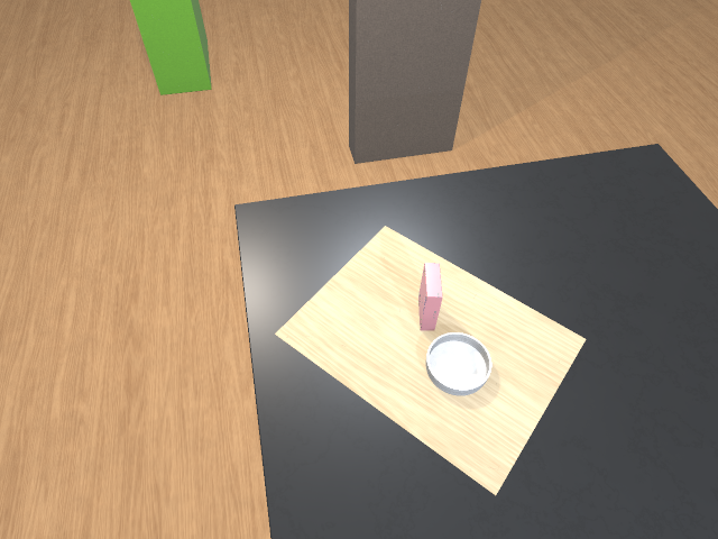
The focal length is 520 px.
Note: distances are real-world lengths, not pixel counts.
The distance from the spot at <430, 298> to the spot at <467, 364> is 13.1cm.
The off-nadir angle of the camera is 38 deg.
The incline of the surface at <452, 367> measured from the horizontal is 0 deg.
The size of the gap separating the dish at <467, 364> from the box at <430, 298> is 2.2cm.
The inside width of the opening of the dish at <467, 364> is 9.6cm.
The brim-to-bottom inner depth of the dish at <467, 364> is 2.0cm.
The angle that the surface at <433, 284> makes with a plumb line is 90 deg.
